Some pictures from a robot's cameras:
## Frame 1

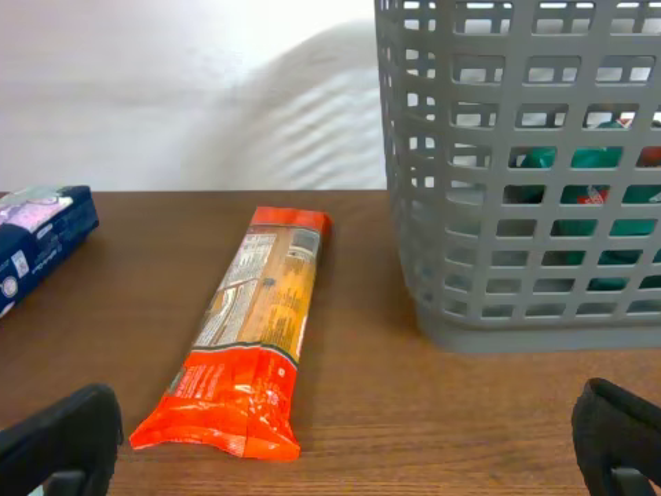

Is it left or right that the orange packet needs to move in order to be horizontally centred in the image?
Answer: right
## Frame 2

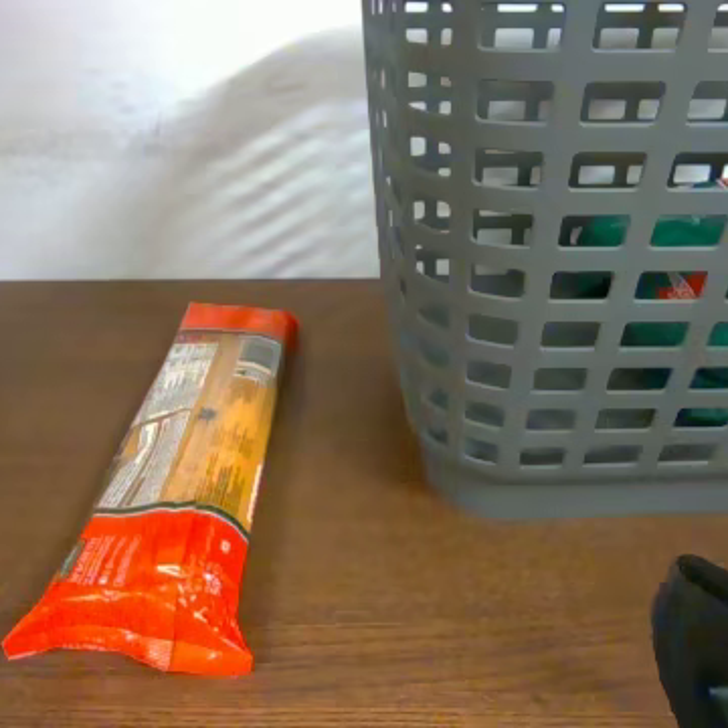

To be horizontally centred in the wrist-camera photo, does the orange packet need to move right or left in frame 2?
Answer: right
